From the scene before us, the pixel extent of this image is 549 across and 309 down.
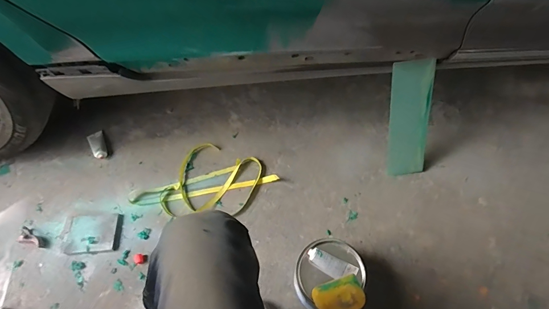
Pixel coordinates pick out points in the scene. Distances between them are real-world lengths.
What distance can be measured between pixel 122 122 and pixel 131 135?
0.056 m

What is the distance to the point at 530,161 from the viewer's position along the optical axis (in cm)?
93.7

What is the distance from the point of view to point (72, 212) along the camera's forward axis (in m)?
0.857

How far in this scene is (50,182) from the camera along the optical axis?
0.914 metres

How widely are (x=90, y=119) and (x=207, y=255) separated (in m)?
0.804

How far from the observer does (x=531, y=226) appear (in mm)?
818

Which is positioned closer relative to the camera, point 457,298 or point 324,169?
point 457,298

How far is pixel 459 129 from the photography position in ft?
3.282

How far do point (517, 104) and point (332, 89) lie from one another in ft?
1.900

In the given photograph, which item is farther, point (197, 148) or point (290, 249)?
point (197, 148)

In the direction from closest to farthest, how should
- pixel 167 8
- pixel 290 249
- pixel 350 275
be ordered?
1. pixel 167 8
2. pixel 350 275
3. pixel 290 249

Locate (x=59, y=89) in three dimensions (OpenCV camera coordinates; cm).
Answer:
(-50.9, -15.3, 77.9)

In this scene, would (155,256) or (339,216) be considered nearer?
(155,256)

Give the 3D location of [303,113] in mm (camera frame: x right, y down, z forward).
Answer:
(92, -129, 1028)

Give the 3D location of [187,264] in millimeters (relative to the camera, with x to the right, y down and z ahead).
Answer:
(-96, 122, 365)

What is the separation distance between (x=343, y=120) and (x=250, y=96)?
0.305 m

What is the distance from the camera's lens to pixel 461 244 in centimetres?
80.3

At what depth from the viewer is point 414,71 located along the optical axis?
0.770 metres

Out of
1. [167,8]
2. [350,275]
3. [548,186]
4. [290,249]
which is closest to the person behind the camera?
[167,8]

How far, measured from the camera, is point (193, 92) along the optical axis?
1042 millimetres

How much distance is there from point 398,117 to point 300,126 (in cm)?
29.3

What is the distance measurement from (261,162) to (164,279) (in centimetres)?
58.7

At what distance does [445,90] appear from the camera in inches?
41.59
